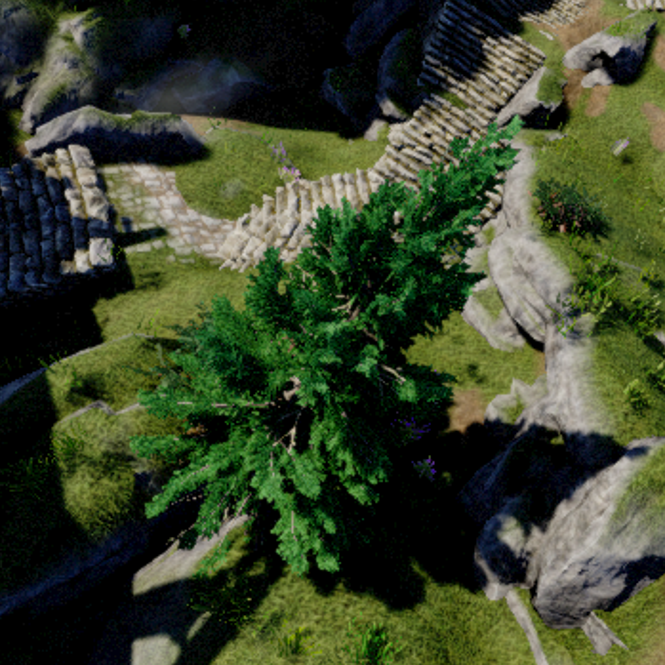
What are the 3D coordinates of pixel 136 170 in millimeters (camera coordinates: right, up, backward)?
(-5016, 4377, -16729)

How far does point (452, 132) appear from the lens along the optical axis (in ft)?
59.3

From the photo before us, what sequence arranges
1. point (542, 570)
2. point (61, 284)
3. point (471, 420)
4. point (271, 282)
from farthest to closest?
point (61, 284)
point (471, 420)
point (542, 570)
point (271, 282)

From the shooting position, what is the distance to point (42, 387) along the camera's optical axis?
11924 millimetres

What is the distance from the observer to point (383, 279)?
721 cm

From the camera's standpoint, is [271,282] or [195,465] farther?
[195,465]

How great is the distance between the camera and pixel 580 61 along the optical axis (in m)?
18.5

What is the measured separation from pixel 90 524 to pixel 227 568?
2254mm

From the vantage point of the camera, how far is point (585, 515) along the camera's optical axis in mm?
8876

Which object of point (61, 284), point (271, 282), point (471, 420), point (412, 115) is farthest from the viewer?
point (412, 115)

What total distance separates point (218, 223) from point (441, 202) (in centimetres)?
1101

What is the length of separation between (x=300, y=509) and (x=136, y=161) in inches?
448

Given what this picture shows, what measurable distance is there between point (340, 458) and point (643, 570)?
464 centimetres

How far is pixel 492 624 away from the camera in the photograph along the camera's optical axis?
10.0 m

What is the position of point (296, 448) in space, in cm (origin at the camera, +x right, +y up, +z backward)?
(-42, -157, -930)

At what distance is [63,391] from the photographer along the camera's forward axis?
1193 centimetres

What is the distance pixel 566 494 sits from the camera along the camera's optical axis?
951cm

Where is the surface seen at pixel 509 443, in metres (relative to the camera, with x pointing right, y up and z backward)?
(3.15, -1.89, -10.72)

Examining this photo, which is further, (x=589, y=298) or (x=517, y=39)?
(x=517, y=39)

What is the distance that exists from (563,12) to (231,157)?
13.3 meters

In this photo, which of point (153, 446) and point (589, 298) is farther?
point (589, 298)

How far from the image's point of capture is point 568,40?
19.3 meters

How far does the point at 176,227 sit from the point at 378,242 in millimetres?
9841
